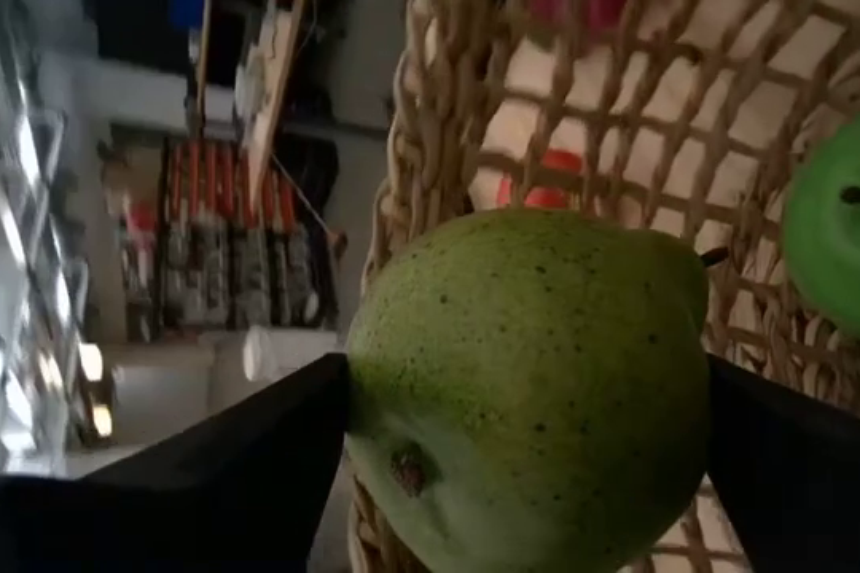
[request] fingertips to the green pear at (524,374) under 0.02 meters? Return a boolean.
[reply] False
